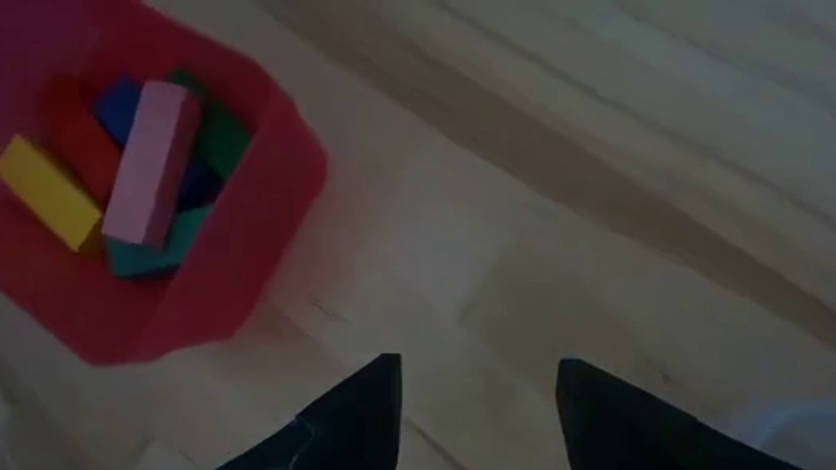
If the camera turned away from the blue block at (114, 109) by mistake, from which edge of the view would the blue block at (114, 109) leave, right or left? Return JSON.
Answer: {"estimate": "left"}
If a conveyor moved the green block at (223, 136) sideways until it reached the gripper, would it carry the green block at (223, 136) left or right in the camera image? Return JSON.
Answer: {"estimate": "right"}
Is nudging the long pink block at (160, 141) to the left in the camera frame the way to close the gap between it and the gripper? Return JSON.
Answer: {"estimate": "no"}
